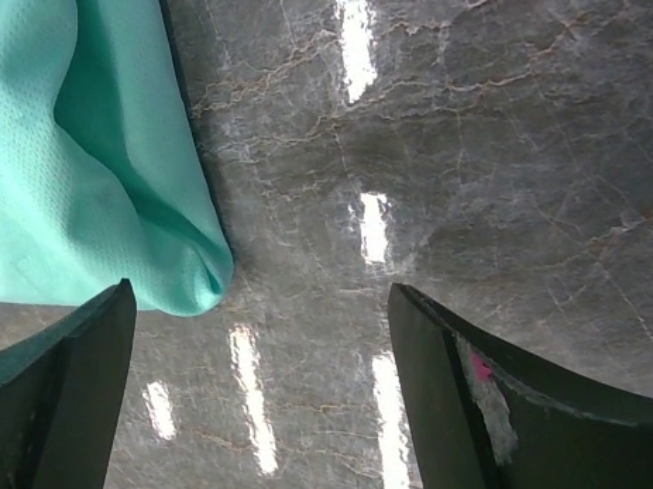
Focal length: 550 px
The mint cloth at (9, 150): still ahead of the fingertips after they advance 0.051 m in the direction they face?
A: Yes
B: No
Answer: B: No
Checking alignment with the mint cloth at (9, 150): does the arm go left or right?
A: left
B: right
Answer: A: left
